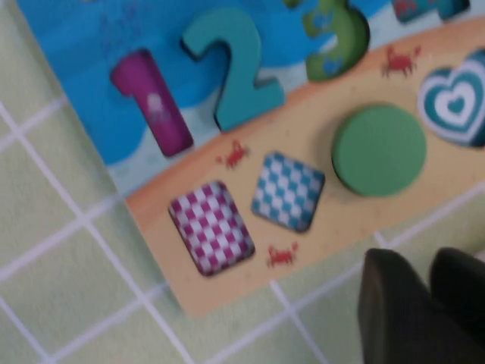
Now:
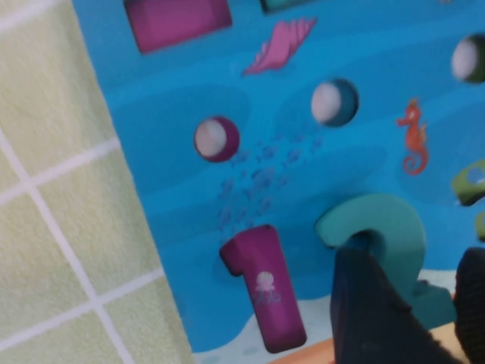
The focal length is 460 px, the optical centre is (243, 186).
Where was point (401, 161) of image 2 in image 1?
out of view
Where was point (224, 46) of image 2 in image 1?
out of view
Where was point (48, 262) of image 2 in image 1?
out of view
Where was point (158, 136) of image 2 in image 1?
out of view
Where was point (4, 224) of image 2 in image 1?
out of view
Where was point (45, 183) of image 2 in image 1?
out of view
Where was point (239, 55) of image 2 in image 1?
out of view
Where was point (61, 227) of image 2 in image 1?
out of view
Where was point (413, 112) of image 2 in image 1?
out of view
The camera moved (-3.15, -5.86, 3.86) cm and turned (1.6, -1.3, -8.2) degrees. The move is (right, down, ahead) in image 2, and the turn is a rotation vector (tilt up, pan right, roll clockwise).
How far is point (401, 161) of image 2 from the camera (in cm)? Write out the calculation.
Match in image 1: out of view, so can't triangulate
Depth by eye ~ 13.1 cm
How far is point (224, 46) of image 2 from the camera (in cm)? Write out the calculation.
Match in image 1: out of view, so can't triangulate
Depth by eye ~ 12.6 cm
